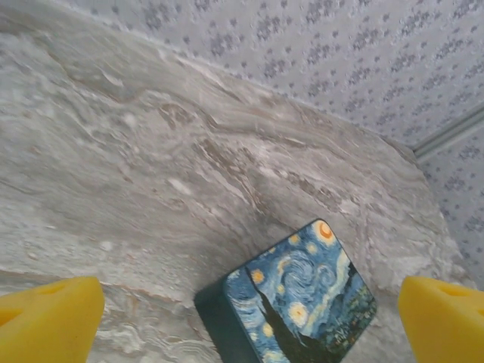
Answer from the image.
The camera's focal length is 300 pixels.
(1) What does the arm have to do, in the gripper's frame, to bring its fingertips to the painted box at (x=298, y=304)? Report lengths in inches. Count right and up and forward as positive.
Solution: +2.1, -6.7, +5.7
